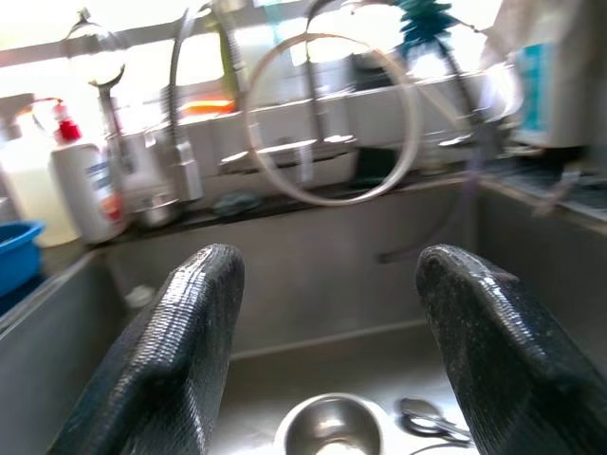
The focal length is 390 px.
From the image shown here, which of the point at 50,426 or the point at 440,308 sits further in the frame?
the point at 50,426

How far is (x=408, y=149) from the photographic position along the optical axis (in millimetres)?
535

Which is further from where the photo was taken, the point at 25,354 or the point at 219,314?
the point at 25,354

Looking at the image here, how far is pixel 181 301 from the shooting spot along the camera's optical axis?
6.5 centimetres

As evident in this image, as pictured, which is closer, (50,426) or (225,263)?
(225,263)

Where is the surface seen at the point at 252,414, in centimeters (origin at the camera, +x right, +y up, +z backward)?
(-7.0, -24.7, -49.1)

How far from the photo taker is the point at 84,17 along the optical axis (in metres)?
0.488

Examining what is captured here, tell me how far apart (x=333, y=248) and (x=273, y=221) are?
0.096 m

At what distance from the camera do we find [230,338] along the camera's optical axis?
8.8 centimetres

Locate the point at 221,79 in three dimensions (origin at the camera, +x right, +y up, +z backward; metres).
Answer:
(-0.116, 0.201, -0.513)

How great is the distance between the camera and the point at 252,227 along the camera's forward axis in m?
0.536

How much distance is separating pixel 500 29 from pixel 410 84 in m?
0.128

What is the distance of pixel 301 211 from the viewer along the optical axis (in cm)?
53.2

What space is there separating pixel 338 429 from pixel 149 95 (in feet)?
1.715

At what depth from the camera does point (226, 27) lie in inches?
18.57

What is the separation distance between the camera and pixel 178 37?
369mm

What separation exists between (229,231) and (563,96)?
44.5 cm
